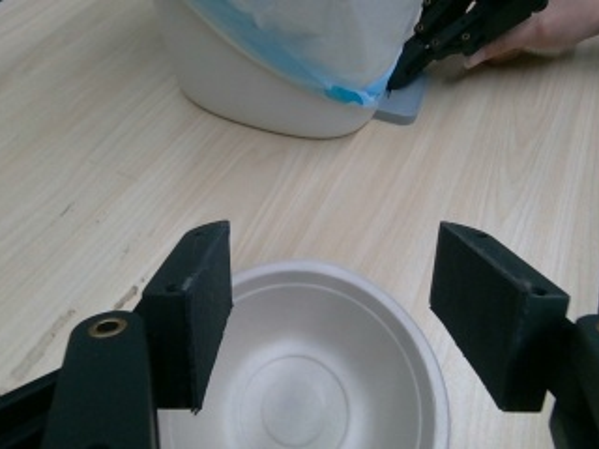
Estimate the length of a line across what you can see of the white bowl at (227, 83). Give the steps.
Physical span ≈ 14.6 cm
Edges: (165, 39), (338, 135)
Apparent span = √((338 - 165)² + (135 - 39)²) = 198 px
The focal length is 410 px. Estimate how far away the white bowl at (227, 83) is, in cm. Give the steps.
Distance = focal length × physical span / apparent span = 410 × 14.6 / 198 = 30.2 cm
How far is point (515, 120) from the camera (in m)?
0.342
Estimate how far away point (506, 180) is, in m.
0.306
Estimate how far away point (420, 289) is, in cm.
25.5
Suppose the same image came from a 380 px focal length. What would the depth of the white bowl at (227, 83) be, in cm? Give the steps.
Distance = focal length × physical span / apparent span = 380 × 14.6 / 198 = 28.0 cm
